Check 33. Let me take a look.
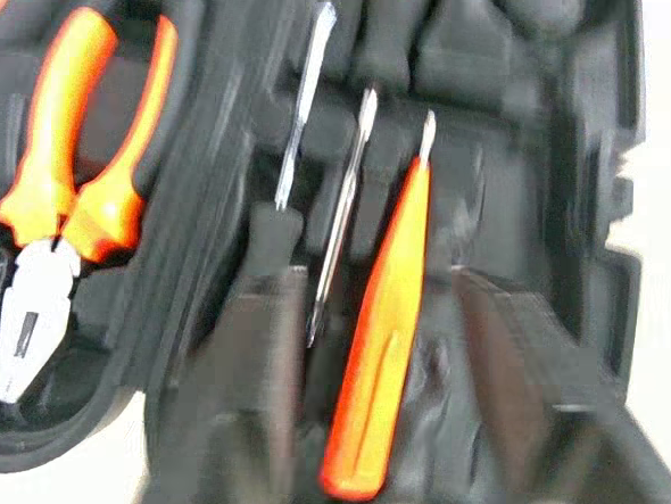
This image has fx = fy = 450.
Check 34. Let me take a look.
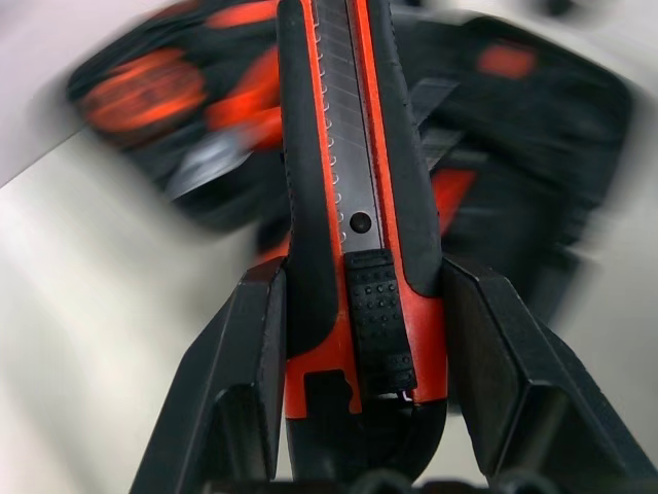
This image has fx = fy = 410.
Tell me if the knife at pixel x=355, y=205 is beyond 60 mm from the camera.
yes

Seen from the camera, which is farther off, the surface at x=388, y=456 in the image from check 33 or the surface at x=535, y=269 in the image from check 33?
I'd go with the surface at x=535, y=269 in the image from check 33.

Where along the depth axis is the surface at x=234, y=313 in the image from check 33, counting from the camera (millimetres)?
Roughly 81 mm from the viewpoint.

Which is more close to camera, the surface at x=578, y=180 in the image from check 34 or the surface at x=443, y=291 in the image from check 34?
The surface at x=443, y=291 in the image from check 34, by the look of it.

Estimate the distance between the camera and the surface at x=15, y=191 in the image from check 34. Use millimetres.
Depth: 213 mm.

